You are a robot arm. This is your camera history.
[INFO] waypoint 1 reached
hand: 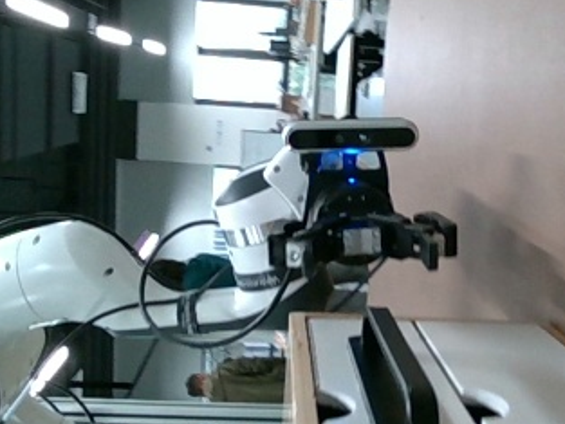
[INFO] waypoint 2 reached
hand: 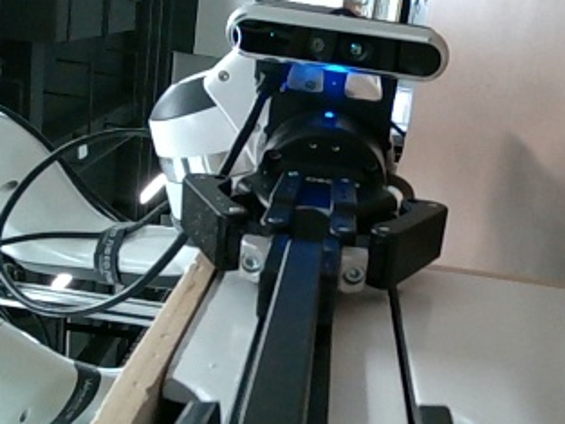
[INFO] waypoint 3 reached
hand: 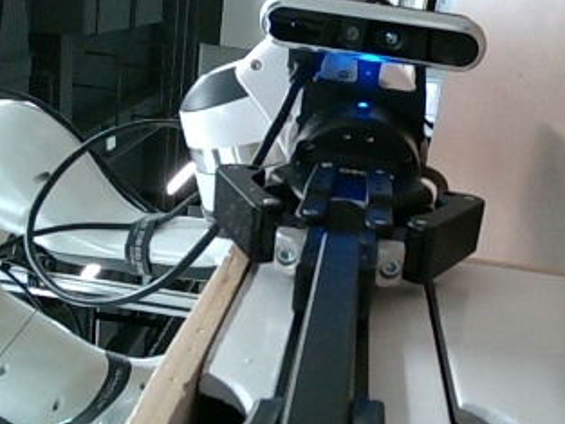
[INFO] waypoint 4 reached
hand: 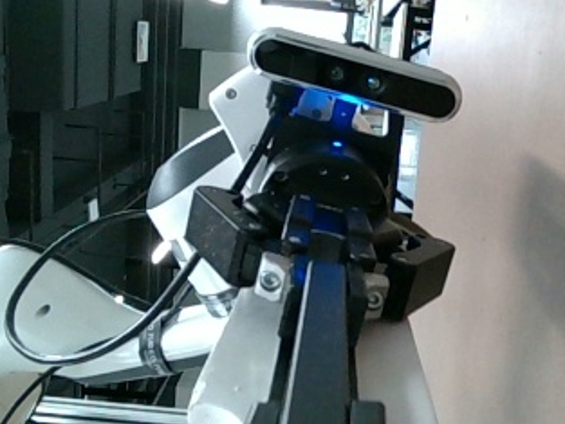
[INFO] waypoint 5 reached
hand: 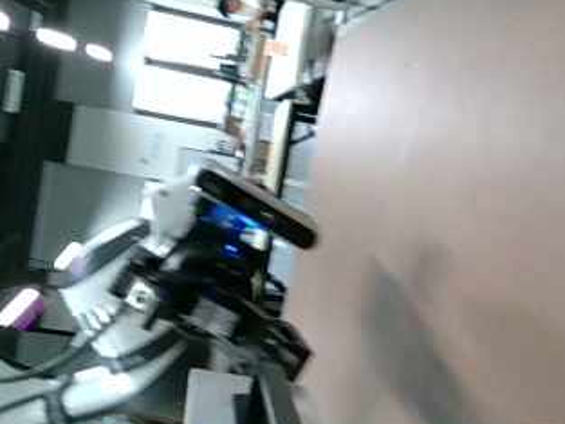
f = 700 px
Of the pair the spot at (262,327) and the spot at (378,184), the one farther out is the spot at (378,184).
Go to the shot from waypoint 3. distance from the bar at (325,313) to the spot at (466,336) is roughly 0.09 metres
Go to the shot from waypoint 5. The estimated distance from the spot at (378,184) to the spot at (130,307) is 0.38 metres.
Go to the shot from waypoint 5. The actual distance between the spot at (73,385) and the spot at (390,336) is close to 0.30 metres.
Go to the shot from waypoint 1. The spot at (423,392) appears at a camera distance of 0.29 metres.
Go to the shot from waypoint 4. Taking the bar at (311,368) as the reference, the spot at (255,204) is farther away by 0.14 metres.
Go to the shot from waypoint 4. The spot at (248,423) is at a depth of 0.15 metres.
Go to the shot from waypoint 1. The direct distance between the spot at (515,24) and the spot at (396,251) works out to 0.26 metres.
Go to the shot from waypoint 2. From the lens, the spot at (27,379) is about 0.82 metres away.
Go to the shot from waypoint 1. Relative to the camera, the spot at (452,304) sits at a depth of 0.84 metres.
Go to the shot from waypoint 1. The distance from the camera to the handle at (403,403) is 0.30 metres.
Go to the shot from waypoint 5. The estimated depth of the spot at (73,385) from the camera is 0.65 metres.
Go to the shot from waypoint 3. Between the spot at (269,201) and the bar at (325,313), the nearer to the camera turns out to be the bar at (325,313).
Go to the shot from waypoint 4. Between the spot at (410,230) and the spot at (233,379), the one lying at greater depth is the spot at (410,230).
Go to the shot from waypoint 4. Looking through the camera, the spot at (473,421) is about 0.69 metres away.
